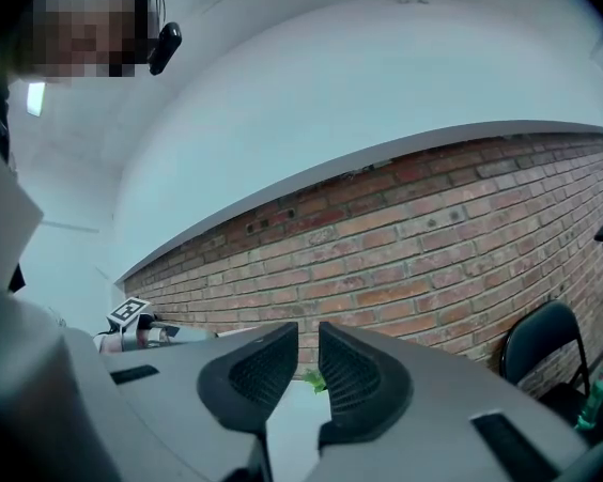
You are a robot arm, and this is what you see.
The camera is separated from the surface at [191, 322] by 0.793 meters.
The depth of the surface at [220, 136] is 0.605 meters.
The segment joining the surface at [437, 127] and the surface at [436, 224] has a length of 0.292 meters.
